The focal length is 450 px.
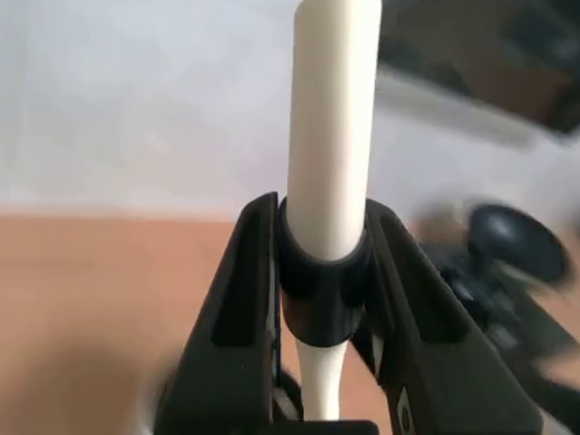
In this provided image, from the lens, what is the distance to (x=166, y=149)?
0.74m

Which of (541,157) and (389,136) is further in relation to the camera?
(541,157)

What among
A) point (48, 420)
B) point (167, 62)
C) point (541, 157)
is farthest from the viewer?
point (541, 157)

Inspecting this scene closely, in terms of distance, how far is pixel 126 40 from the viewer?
59.6 centimetres

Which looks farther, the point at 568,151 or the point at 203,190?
the point at 568,151

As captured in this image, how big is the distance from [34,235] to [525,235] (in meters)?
1.12

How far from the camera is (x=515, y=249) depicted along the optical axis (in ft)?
3.76

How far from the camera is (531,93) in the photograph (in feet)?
2.73

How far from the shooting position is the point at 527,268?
1.11m

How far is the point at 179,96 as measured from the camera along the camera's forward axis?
2.257ft

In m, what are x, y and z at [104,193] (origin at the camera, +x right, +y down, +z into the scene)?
(-0.310, -0.039, 0.737)

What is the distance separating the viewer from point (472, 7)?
642mm

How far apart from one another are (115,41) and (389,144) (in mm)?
640

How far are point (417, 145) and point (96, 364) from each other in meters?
0.87

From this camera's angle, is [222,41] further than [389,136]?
No

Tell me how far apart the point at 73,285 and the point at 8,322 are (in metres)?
0.09

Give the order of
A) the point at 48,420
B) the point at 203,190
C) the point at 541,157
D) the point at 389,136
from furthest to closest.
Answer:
1. the point at 541,157
2. the point at 389,136
3. the point at 203,190
4. the point at 48,420

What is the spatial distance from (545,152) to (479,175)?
0.21m

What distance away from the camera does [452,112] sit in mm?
1049

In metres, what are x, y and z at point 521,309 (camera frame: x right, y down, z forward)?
(0.548, 0.220, 1.047)

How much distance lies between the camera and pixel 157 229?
2.464 feet

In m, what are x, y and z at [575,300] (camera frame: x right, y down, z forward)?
(0.808, 0.235, 1.252)
